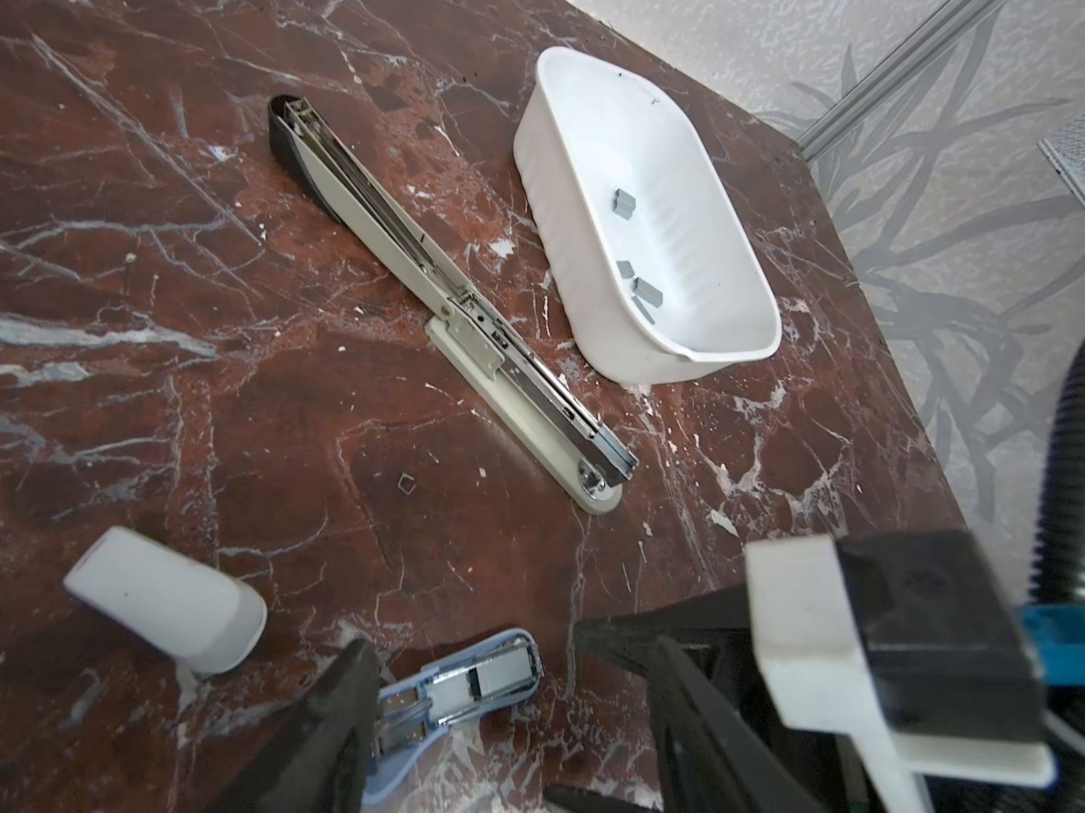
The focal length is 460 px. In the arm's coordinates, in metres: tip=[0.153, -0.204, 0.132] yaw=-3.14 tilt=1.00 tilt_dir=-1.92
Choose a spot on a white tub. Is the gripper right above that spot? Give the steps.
White tub: at (605, 133)
Spot straight below the gripper: (364, 655)
Offset right in the picture ≈ 0.154 m
Offset up in the picture ≈ 0.383 m
Picture right, in the arm's axes = (cos(yaw), sin(yaw)) = (cos(-3.14), sin(-3.14)) = (-1.000, -0.002)
Picture up, in the arm's axes = (-sin(yaw), cos(yaw)) = (0.002, -1.000)
Move = offset right · picture right + offset up · picture up = 0.154 · (-1.000, -0.002) + 0.383 · (0.002, -1.000) = (-0.153, -0.383) m
New position = tip + move = (0.153, -0.204) + (-0.153, -0.383) = (0.000, -0.587) m
Length of the move = √((-0.153)² + (-0.383)²) = 0.412 m
Lined up (within 0.02 m)? 0.412 ≥ 0.02, so no
